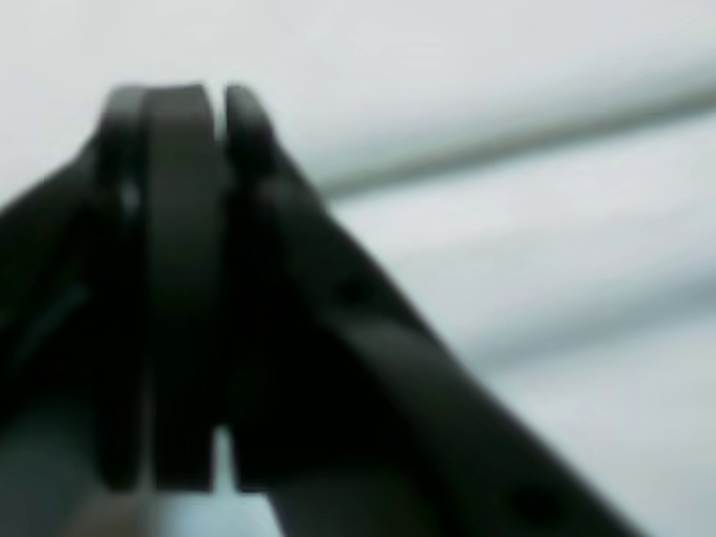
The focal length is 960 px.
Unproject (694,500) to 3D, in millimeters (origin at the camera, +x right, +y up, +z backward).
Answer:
(44, -31, -141)

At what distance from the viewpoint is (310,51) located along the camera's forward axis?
0.156 m

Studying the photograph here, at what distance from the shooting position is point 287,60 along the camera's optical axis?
0.156 metres

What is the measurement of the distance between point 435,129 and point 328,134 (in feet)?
0.055

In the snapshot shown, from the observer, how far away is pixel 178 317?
0.314 feet

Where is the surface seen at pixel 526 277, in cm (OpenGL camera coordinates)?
(2.4, -0.1, -14.9)

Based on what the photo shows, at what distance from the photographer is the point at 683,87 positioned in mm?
161

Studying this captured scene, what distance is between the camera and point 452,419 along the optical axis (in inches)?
2.86

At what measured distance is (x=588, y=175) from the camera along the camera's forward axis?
0.159 meters

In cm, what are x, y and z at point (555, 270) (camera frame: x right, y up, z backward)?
(2.8, 0.0, -15.0)

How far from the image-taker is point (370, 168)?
0.502 feet

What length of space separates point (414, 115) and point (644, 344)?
47 millimetres

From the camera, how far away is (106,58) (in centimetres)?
15.5

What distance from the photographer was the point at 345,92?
0.154 metres
